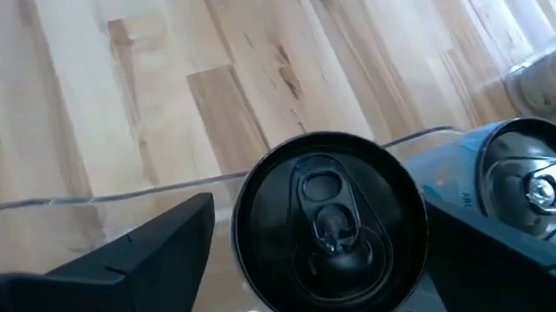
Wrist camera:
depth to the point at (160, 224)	0.08 metres.
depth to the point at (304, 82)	0.28 metres.
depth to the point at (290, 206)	0.10 metres.
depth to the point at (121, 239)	0.07 metres.
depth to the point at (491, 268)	0.07 metres.
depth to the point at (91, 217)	0.23 metres.
